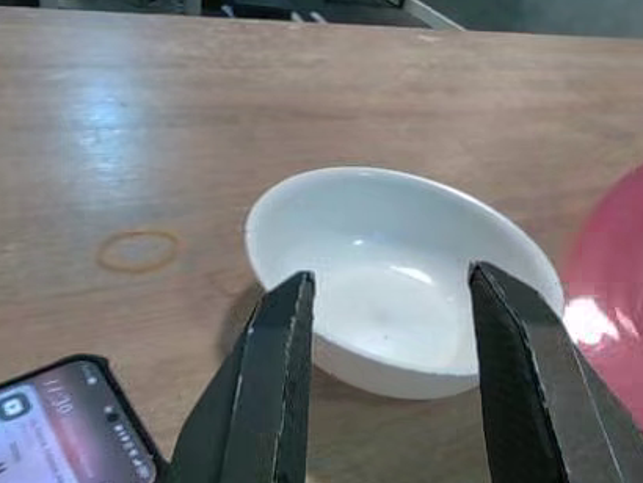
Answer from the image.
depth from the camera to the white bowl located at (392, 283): 328 mm.
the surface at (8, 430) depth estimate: 221 mm.
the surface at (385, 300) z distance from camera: 318 mm.
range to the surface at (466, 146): 505 mm.
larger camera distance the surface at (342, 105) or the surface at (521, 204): The surface at (342, 105).
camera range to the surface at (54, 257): 309 mm.
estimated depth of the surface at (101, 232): 331 mm.
